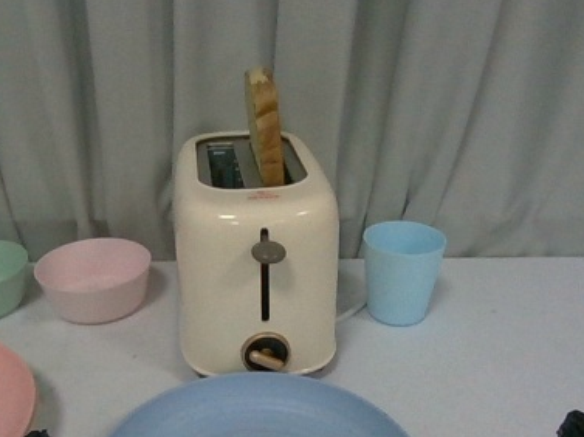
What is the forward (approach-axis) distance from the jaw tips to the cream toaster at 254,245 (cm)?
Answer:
32.8 cm
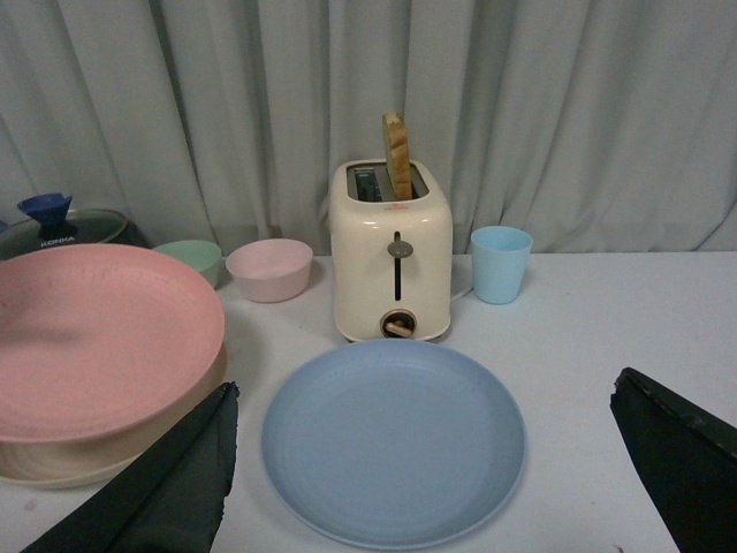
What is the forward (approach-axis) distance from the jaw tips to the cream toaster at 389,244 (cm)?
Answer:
32.9 cm
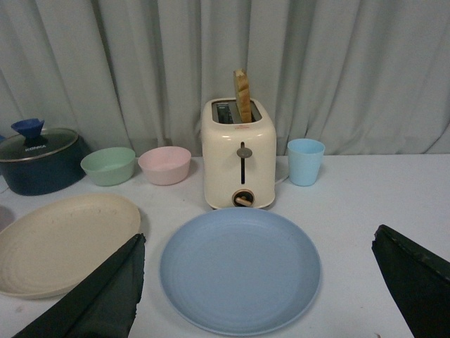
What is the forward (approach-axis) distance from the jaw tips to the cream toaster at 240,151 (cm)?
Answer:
32.6 cm
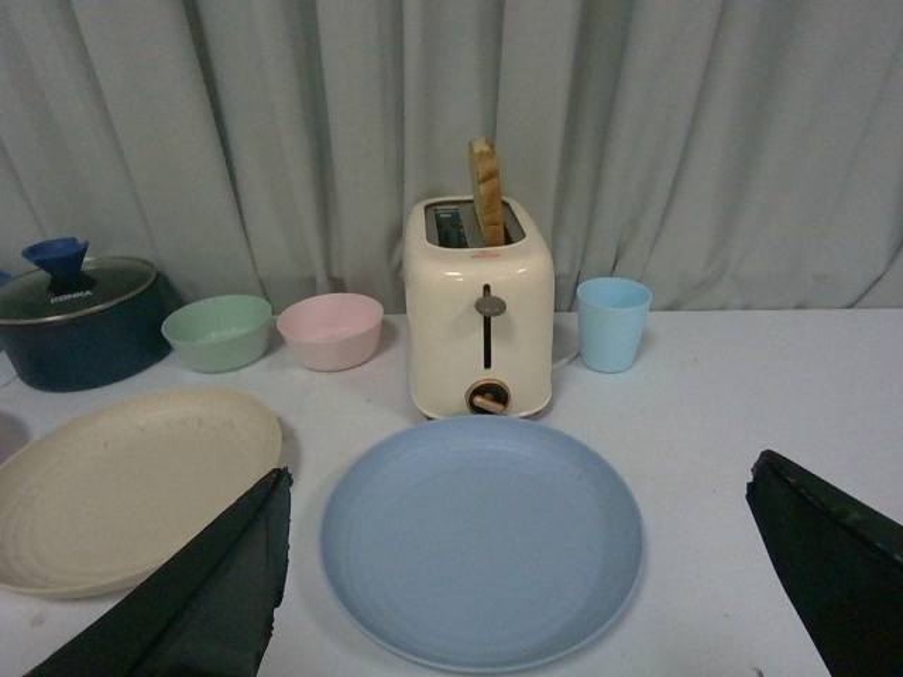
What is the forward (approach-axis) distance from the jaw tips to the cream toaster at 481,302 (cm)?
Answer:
32.6 cm
